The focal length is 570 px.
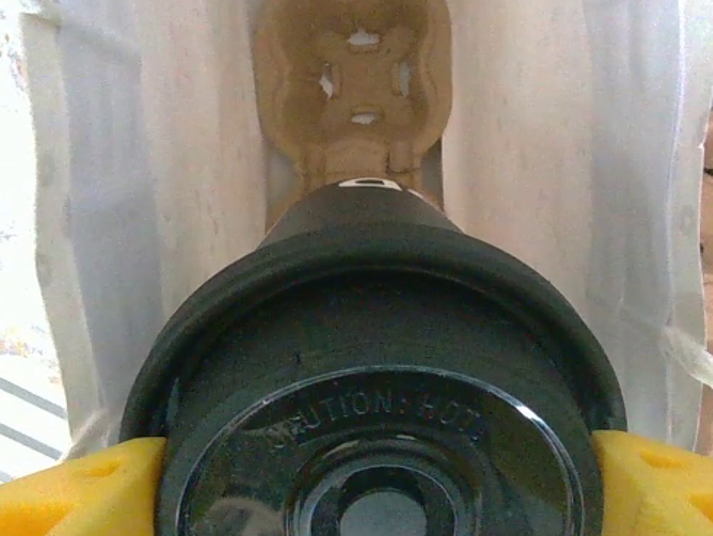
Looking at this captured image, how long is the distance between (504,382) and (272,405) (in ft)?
0.101

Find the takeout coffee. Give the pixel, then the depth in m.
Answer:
(376, 338), 0.075 m

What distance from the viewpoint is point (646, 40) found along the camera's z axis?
0.365 ft

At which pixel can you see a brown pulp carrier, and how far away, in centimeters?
(349, 60), 32.0 centimeters

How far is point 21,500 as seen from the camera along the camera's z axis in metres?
0.073

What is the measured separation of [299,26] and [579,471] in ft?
0.919

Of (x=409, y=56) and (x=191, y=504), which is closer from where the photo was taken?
(x=191, y=504)

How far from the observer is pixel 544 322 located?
0.295 feet

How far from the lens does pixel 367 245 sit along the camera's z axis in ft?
0.277

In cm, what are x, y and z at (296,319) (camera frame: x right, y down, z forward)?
(-0.9, 0.7, 8.2)

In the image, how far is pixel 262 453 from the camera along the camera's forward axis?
78mm

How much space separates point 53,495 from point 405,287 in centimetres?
5.4

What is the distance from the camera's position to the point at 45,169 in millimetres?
102

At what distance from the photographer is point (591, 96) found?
5.58 inches

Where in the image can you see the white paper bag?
(168, 118)

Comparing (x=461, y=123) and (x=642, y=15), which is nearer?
(x=642, y=15)

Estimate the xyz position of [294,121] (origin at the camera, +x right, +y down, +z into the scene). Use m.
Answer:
(-0.032, -0.077, 0.297)

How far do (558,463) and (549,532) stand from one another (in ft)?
0.039

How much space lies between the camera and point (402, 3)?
0.295 m
